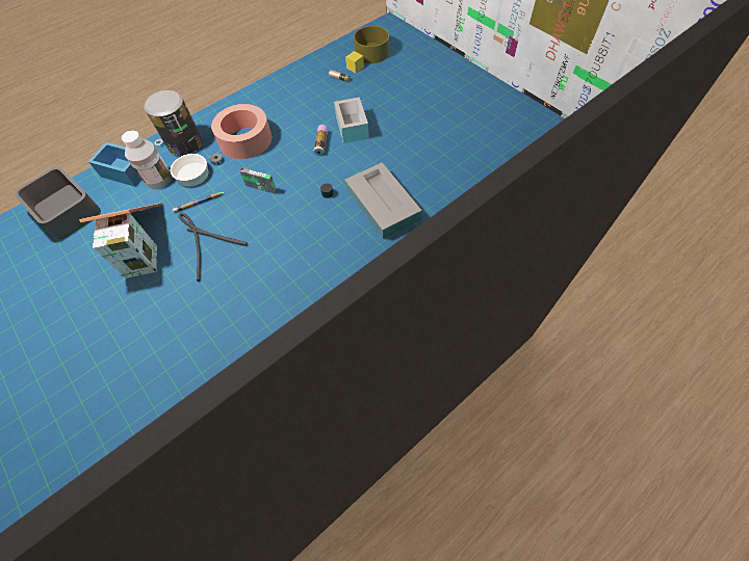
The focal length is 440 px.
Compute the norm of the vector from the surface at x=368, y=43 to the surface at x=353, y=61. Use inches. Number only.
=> 5
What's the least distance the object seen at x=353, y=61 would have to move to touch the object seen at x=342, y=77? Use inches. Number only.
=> 1
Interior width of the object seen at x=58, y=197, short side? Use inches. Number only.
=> 3
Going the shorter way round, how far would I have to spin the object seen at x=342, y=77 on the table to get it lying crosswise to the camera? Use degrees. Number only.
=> 29
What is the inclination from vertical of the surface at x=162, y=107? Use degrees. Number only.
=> 88
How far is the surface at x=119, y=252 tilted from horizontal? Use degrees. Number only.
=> 90
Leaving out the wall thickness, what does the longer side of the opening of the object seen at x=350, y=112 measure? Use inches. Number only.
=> 3
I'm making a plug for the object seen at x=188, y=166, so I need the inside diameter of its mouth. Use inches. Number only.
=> 3
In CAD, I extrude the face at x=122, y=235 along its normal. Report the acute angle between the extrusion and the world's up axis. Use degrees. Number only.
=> 1
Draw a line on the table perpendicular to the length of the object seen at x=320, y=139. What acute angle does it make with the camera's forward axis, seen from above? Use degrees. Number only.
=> 86
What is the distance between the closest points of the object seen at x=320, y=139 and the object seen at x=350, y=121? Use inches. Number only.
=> 1
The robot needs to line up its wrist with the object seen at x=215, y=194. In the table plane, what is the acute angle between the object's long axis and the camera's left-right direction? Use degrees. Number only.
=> 26
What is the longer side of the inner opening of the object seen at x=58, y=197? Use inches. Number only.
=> 4
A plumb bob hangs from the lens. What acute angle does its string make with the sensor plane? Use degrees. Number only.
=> 60
